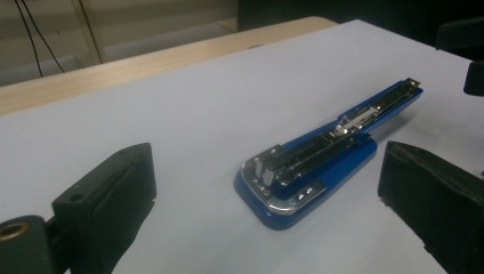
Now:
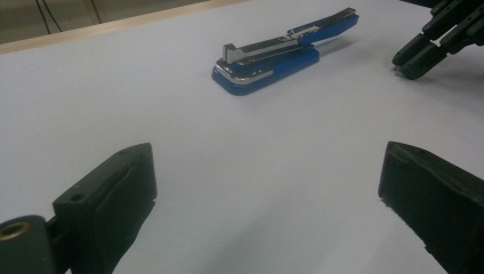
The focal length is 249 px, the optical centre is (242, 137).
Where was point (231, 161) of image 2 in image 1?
out of view
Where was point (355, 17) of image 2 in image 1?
[419, 92]
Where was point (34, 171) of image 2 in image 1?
out of view
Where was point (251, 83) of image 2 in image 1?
[296, 212]
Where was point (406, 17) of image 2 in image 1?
[461, 77]
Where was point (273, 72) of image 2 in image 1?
[325, 189]
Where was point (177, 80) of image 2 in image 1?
[184, 193]
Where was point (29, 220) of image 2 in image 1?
on the gripper
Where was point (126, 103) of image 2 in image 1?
hidden
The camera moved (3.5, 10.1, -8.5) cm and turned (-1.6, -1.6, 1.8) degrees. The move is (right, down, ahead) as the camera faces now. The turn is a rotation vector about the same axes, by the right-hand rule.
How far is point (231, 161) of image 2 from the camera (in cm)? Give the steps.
Same point in image 1: out of view, so can't triangulate
Estimated depth ≈ 19.7 cm
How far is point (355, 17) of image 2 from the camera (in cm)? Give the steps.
Same point in image 1: (419, 92)
Lens distortion: small
With the camera's turn undone = (419, 92) rotated by (1.6, 1.6, -1.8) degrees = (429, 78)
Shift in x = 429 − 355 = 74 px
Pixels from centre = 429 − 242 = 187 px
Depth = (focal length × move right − pixels from centre × move ahead) ÷ shift = (249 × 3.5 − 187 × (-8.5)) ÷ 74 = (871.5 − (-1589.5)) ÷ 74 = 2461 ÷ 74 = 33.3 cm
